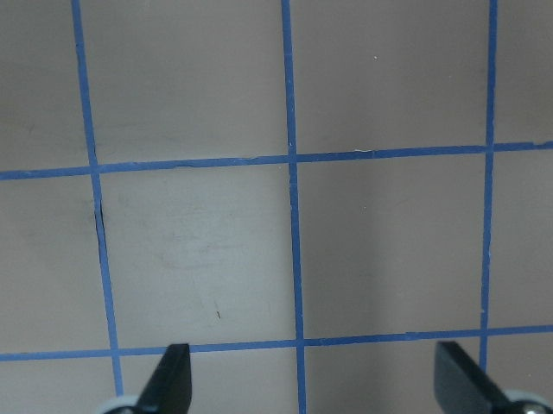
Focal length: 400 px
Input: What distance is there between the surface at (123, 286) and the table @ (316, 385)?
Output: 282 millimetres or so.
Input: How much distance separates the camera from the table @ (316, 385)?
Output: Around 528 millimetres.
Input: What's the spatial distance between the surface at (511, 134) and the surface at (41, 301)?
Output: Looks like 620 millimetres.
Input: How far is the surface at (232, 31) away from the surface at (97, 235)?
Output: 297 millimetres
